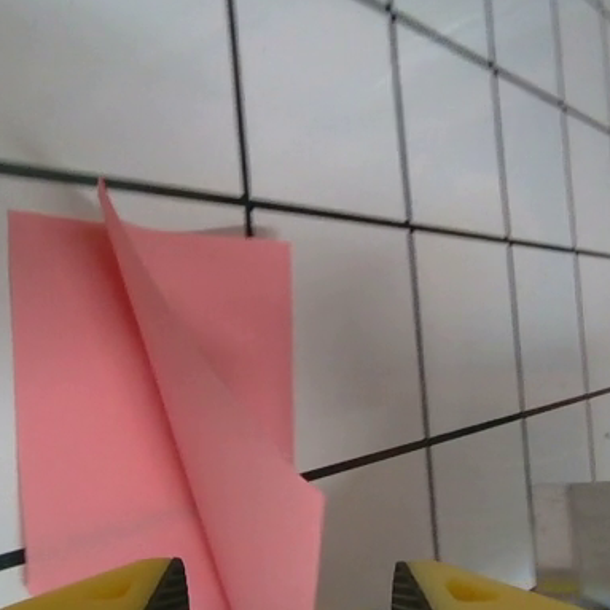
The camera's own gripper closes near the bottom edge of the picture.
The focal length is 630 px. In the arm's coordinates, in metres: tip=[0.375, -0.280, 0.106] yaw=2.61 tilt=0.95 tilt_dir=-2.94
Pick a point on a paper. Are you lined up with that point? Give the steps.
Paper: pixel (153, 398)
Spot straight below the gripper: (19, 523)
Offset right in the image ≈ 0.039 m
Offset up in the image ≈ 0.033 m
Image right, in the arm's axes = (cos(yaw), sin(yaw)) = (cos(2.61), sin(2.61)) = (-0.862, 0.507)
Image up, in the arm's axes = (-sin(yaw), cos(yaw)) = (-0.507, -0.862)
Move = offset right × image right + offset up × image up = 0.039 × (-0.862, 0.507) + 0.033 × (-0.507, -0.862) = (-0.050, -0.009) m
New position = tip + move = (0.375, -0.280) + (-0.050, -0.009) = (0.325, -0.289) m
Distance to move = √((-0.050)² + (-0.009)²) = 0.051 m
Lined up (within 0.02 m)? 0.051 ≥ 0.02, so no
